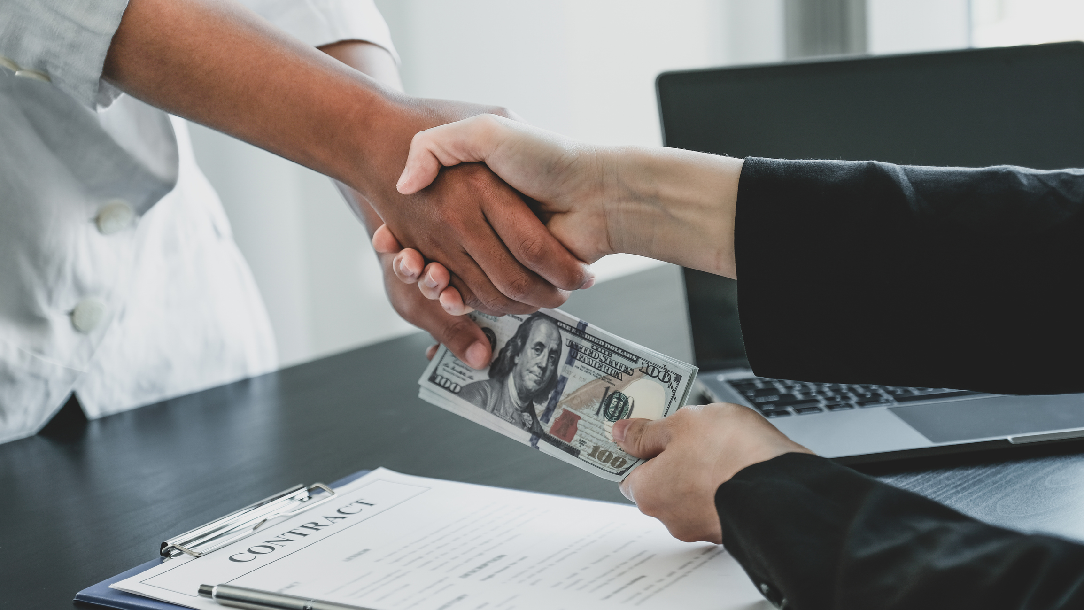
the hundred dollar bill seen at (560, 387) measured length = 14.2 centimetres
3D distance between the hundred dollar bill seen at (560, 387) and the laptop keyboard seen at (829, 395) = 15.7 centimetres
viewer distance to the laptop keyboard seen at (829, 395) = 65.1 centimetres
